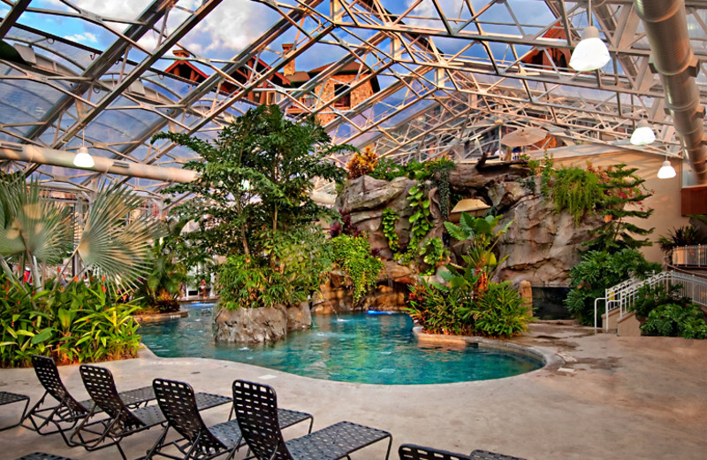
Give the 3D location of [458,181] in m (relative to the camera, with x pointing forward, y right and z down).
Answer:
(17.97, 3.73, -1.71)

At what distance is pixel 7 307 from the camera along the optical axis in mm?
7266

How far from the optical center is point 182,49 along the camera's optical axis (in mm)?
14148

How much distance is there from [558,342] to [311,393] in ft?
19.2

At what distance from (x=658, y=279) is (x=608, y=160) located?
1297 cm

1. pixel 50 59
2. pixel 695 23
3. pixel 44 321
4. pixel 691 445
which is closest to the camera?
pixel 691 445

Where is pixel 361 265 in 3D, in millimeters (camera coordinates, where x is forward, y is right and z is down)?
(17297, 288, 1226)

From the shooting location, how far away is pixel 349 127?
23.9 m

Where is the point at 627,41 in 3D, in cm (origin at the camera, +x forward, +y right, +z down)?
(977, 531, -365)

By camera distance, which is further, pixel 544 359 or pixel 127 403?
pixel 544 359

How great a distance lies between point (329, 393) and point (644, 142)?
851cm

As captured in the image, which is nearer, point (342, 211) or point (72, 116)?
point (72, 116)

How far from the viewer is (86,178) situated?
64.2 feet

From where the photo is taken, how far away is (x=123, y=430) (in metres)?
4.08

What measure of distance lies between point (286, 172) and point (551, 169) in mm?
9930

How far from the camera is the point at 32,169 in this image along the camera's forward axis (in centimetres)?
1599

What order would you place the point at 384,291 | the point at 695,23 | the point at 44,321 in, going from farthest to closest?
the point at 384,291, the point at 695,23, the point at 44,321

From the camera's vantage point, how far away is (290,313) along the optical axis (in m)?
12.6

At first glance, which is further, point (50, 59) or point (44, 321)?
point (50, 59)

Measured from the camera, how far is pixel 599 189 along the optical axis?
15539mm

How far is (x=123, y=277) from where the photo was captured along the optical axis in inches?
302

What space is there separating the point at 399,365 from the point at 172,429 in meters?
4.65

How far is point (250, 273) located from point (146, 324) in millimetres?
5431
